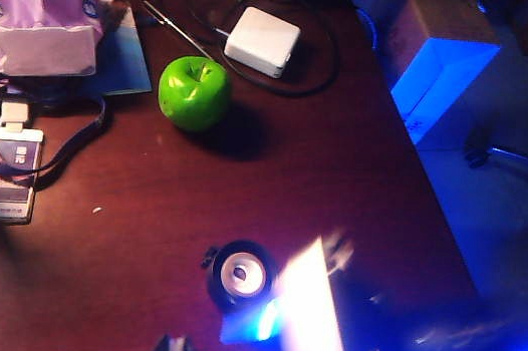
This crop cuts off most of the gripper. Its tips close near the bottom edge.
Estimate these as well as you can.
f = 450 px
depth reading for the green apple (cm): 47
